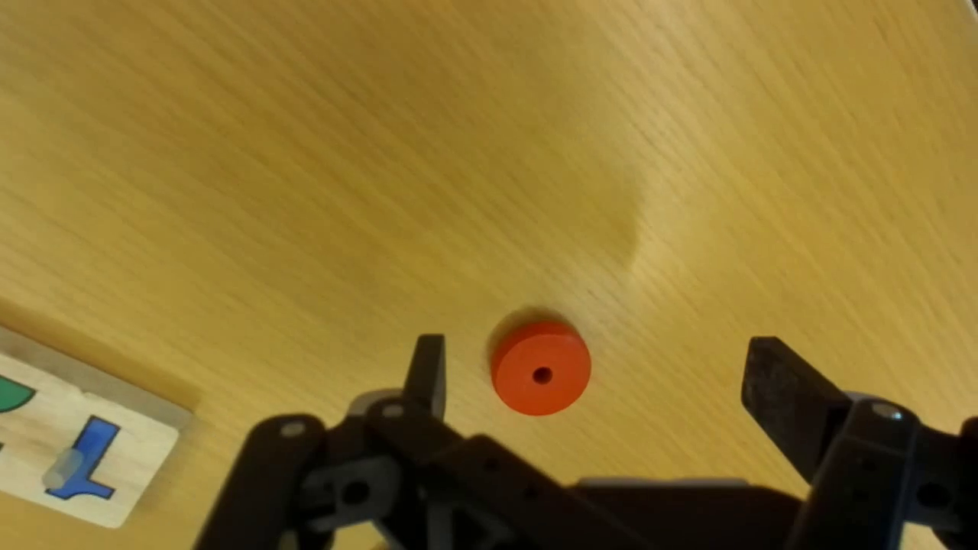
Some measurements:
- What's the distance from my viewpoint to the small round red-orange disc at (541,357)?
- 20.2 cm.
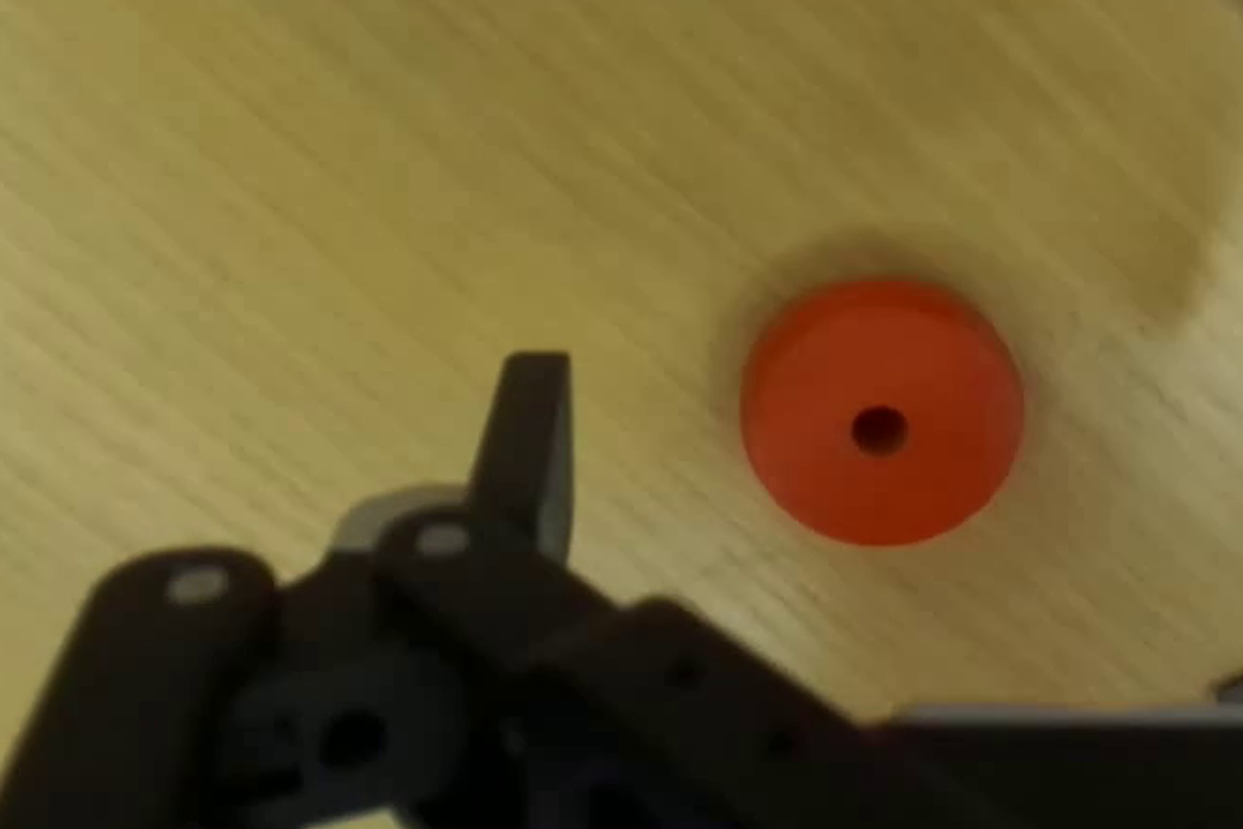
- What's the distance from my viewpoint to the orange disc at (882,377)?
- 17.6 cm.
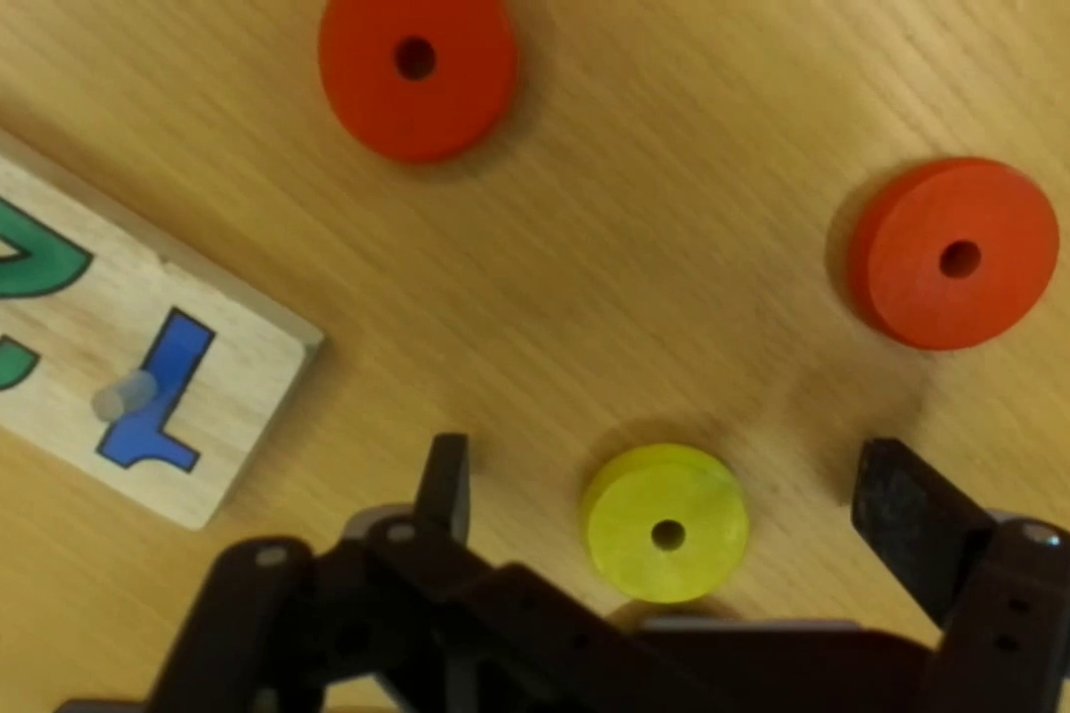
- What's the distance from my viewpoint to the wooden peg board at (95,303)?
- 14.7 cm.
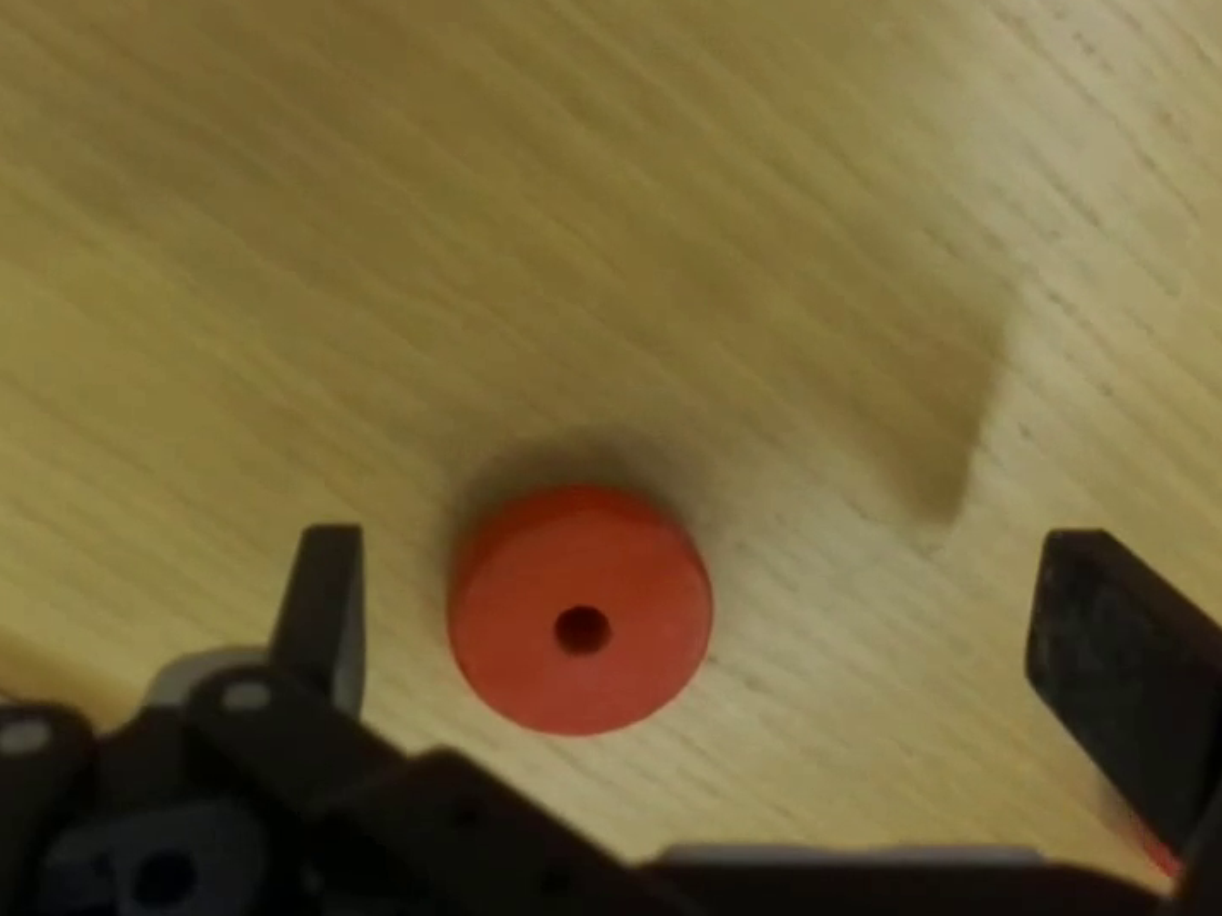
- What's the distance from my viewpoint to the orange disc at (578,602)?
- 17.0 cm.
